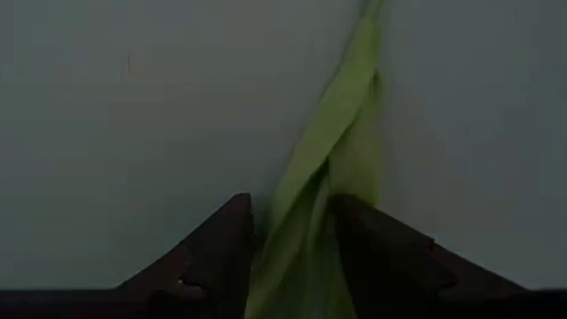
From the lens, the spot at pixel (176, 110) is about 108 millimeters away.
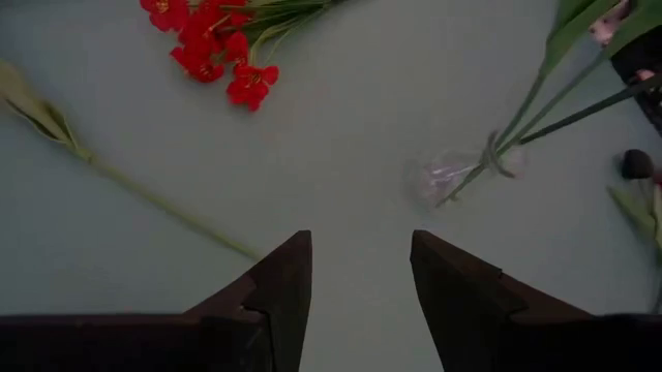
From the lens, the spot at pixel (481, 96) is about 427 millimeters away.
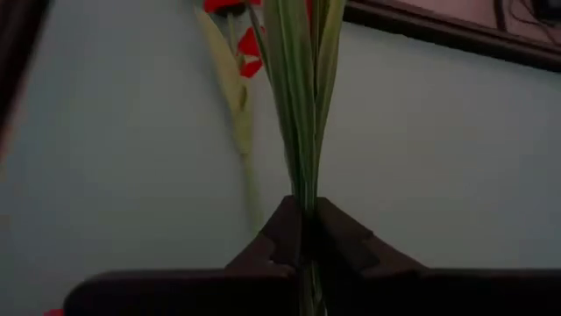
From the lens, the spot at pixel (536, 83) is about 317 millimeters away.
